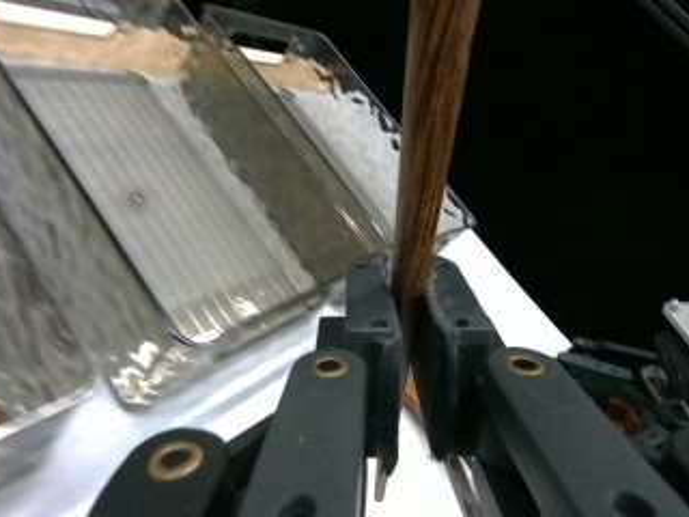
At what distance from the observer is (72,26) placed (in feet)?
1.090

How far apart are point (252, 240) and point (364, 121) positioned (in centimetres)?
20.3

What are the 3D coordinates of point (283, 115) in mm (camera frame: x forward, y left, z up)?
(345, 45, 105)

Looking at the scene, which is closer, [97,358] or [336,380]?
[336,380]

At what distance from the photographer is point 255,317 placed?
215 mm

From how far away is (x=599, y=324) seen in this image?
116.6 cm

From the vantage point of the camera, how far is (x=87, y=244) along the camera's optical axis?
0.213m

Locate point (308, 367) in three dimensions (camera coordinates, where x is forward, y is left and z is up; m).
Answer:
(0.070, 0.005, -0.016)

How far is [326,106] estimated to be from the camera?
512 mm

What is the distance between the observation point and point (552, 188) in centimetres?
115.0

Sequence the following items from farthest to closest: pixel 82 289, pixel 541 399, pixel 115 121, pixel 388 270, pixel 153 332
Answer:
pixel 115 121 → pixel 82 289 → pixel 153 332 → pixel 388 270 → pixel 541 399

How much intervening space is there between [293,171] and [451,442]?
0.930 feet

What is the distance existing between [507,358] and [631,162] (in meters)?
1.175

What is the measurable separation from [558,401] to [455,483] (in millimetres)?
307

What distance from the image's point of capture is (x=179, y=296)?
0.291m

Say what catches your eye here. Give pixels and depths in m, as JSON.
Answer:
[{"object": "brown wooden stick", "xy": [431, 151], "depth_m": 0.068}]

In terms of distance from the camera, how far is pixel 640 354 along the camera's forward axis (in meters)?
0.323

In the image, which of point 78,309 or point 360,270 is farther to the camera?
point 78,309
